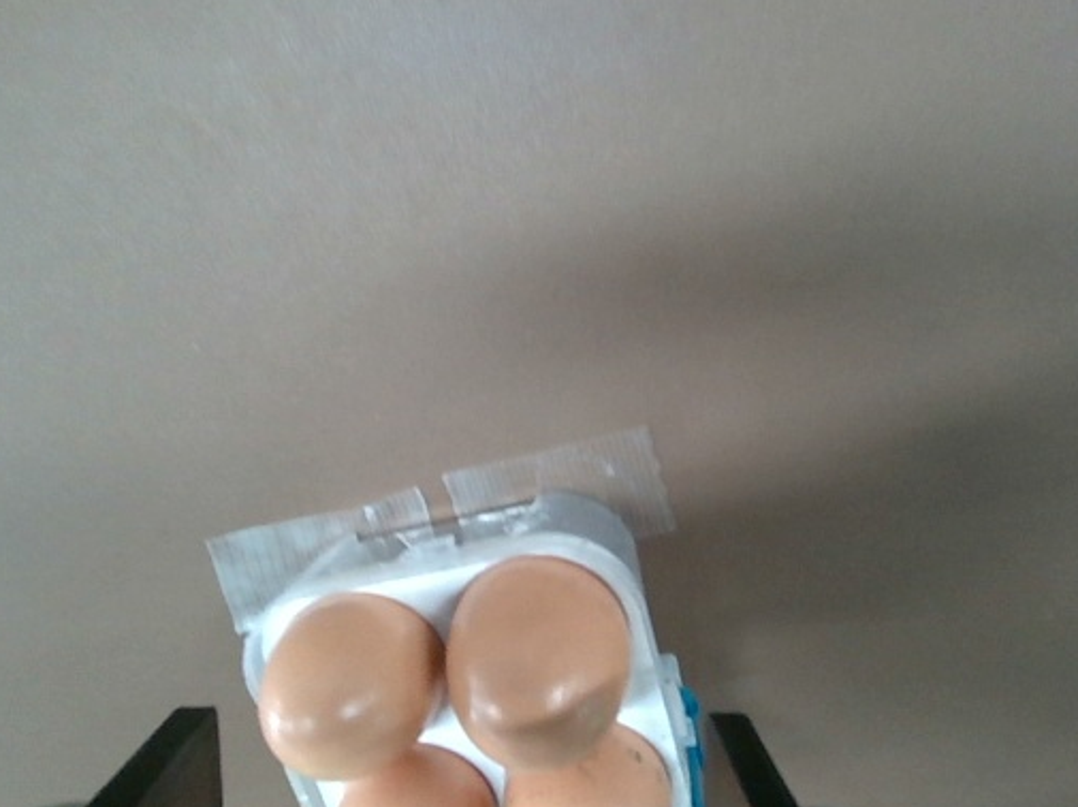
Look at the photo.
1. Do you know how wide the smooth tan egg at <355, 671> is?
[A] 10 millimetres [B] 39 millimetres [C] 19 millimetres
B
